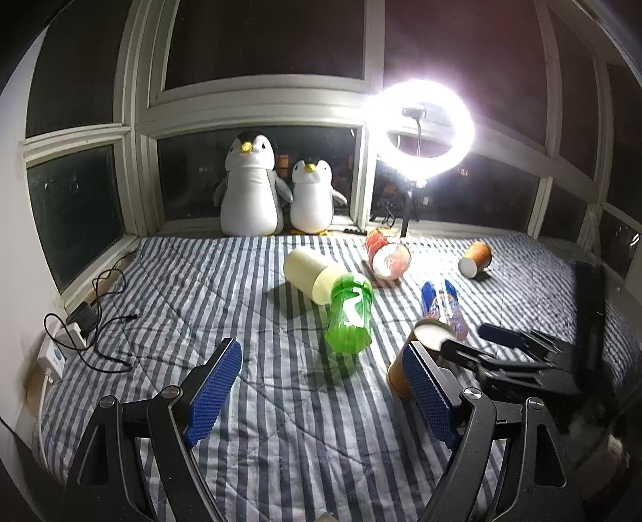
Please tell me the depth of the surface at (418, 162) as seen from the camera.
~59.5 cm

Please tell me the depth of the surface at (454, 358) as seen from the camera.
~18.6 cm

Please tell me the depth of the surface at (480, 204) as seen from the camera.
~82.8 cm

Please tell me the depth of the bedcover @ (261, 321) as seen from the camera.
~37.9 cm

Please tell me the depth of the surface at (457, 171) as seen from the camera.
~74.9 cm

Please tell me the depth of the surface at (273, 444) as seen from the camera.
~21.3 cm

